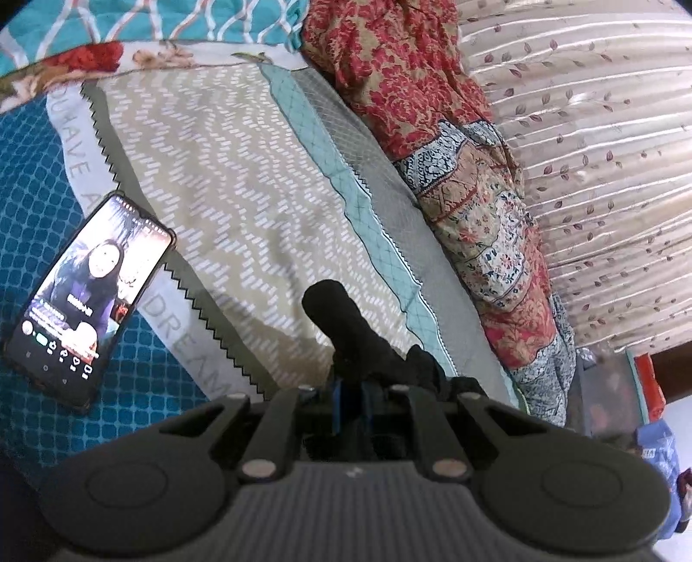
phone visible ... yes
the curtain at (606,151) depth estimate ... 87.4 centimetres
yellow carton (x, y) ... no yellow carton in view
